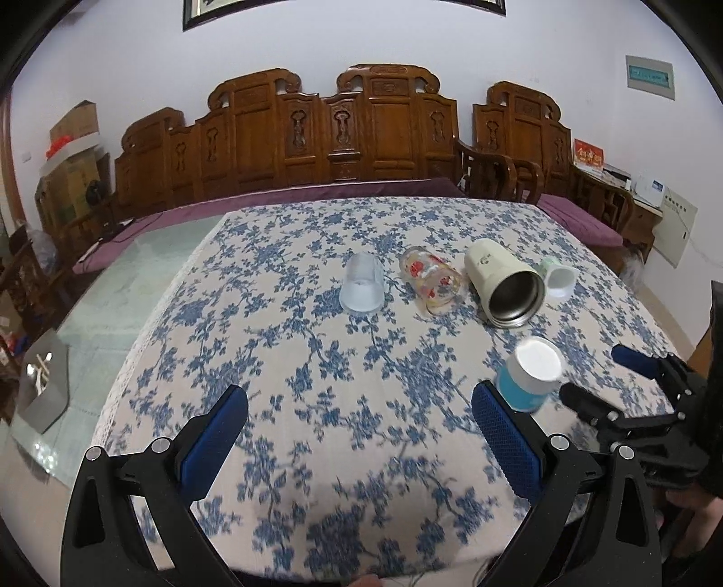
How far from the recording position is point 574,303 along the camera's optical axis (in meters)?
0.382

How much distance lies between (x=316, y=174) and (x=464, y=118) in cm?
87.0

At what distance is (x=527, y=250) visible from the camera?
1.700 ft

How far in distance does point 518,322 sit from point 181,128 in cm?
177.1

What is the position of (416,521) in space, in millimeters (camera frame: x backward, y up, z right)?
(-179, -181, 46)

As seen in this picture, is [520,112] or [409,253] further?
[520,112]

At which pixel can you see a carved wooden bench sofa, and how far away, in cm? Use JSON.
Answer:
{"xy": [379, 131], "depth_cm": 118.7}

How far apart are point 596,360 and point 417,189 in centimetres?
106.9

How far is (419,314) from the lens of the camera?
1.233ft

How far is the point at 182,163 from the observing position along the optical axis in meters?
1.178

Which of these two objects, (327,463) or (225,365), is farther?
(225,365)

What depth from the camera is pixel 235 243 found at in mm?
568

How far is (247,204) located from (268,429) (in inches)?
44.67

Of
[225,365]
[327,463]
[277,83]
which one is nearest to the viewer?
[327,463]

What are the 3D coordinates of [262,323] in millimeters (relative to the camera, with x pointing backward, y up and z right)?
(-370, -23, -137)

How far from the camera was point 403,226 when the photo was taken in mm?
594

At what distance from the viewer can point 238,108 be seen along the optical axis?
107.5cm

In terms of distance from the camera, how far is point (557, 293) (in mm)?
387
